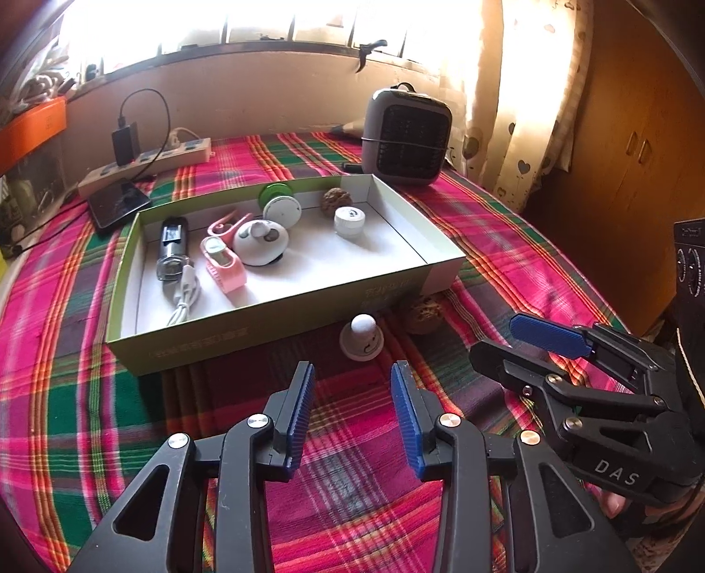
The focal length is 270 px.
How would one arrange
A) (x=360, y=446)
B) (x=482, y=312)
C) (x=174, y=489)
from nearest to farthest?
(x=174, y=489), (x=360, y=446), (x=482, y=312)

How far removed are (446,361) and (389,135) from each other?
0.272 meters

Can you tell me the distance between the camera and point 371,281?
0.157 metres

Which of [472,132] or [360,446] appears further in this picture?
[472,132]

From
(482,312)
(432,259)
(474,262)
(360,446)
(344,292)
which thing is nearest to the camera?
(360,446)

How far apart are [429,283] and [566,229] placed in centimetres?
95.0

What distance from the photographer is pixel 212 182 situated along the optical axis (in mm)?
289

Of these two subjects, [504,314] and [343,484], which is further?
[504,314]

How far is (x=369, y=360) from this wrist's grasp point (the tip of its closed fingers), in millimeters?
31

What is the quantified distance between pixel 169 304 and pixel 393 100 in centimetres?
31.4

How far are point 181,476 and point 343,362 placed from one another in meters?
0.114

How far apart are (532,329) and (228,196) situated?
260 millimetres

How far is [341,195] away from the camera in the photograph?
0.242 m

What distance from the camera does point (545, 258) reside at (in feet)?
0.964

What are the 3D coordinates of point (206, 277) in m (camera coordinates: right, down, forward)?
(-0.109, -0.017, 0.181)

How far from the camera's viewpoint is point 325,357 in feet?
0.515

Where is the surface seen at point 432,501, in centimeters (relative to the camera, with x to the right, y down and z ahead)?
(4.1, 10.2, 10.5)

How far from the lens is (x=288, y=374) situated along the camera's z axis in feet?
0.477

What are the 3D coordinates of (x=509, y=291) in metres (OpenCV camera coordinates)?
(0.149, -0.008, 0.228)

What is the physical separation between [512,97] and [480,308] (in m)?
0.787

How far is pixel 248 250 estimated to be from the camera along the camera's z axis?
190 mm

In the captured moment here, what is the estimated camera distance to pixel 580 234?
69.8cm

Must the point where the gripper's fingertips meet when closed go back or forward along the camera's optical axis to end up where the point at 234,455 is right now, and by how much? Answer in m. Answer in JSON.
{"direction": "back", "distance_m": 0.071}

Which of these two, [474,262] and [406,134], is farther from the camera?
[406,134]

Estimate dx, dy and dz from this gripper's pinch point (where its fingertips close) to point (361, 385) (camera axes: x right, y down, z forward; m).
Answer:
(0.006, 0.014, 0.017)

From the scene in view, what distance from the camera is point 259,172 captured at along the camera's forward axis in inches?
12.57

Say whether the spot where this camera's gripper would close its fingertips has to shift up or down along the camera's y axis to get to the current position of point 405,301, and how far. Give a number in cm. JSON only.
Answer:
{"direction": "up", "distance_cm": 3.4}
